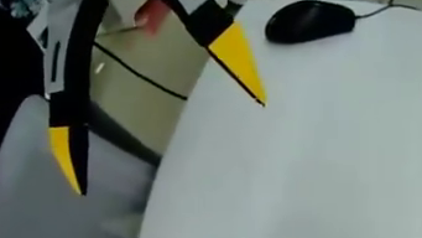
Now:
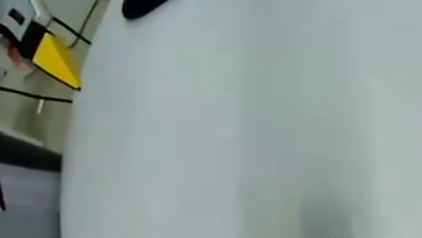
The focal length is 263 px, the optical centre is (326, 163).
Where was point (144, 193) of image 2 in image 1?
[279, 232]
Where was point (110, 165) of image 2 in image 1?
[237, 189]
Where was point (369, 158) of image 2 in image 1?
out of view
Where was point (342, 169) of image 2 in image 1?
out of view
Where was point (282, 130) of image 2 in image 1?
out of view
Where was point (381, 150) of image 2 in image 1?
out of view
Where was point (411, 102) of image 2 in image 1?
out of view
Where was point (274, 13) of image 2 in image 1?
out of view
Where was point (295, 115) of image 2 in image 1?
out of view
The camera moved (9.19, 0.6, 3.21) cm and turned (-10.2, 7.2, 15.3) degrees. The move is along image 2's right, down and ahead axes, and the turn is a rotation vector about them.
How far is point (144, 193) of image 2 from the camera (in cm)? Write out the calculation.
Match in image 1: (279, 232)
Lens distortion: too large to triangulate
Depth by eye ≈ 17.1 cm
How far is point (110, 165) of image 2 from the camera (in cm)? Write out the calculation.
Match in image 1: (237, 189)
Lens distortion: too large to triangulate
Depth by eye ≈ 17.5 cm
